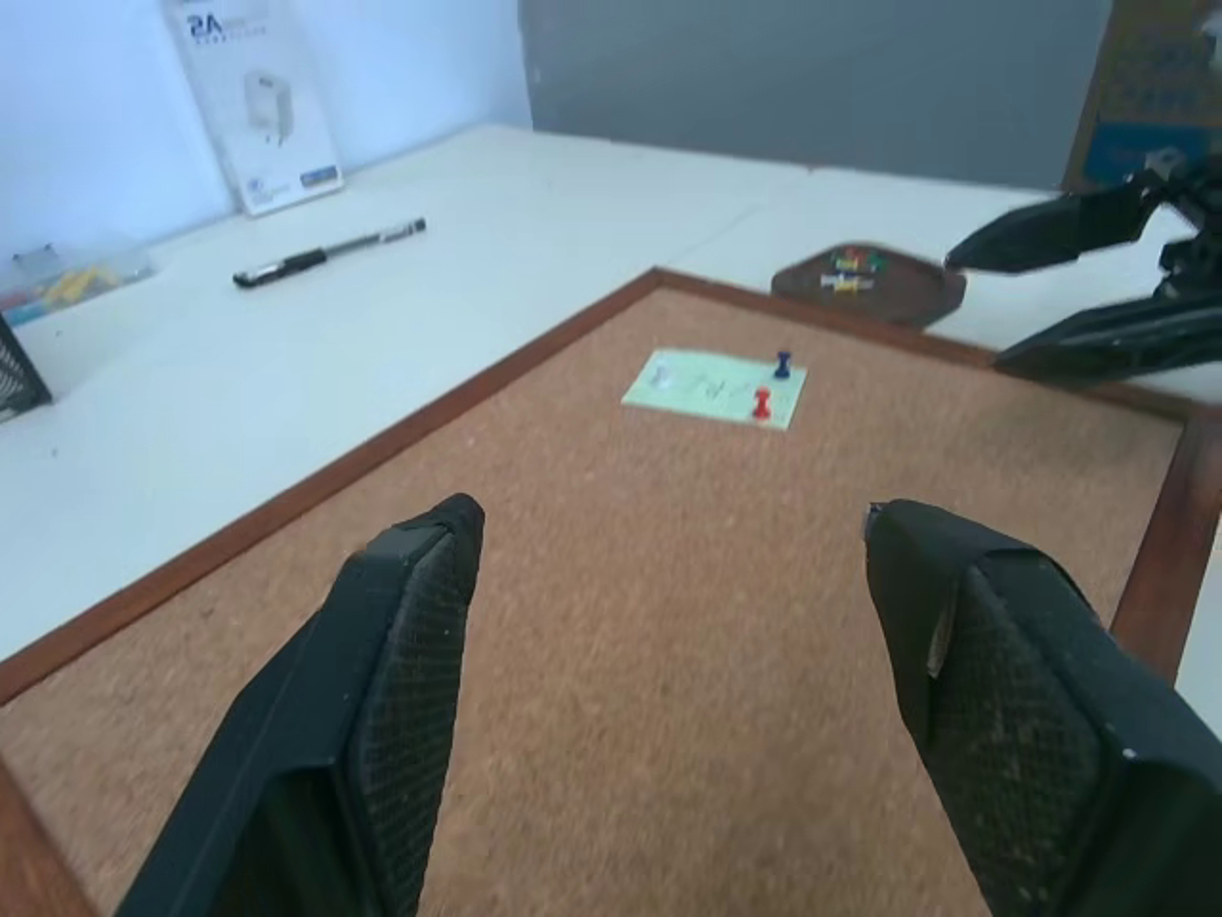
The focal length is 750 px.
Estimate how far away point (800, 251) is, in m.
0.49
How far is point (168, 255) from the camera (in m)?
0.58
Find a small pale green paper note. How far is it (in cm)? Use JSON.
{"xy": [697, 383], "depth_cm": 34.9}
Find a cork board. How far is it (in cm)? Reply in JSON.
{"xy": [680, 744], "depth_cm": 20.2}
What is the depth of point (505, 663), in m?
0.23
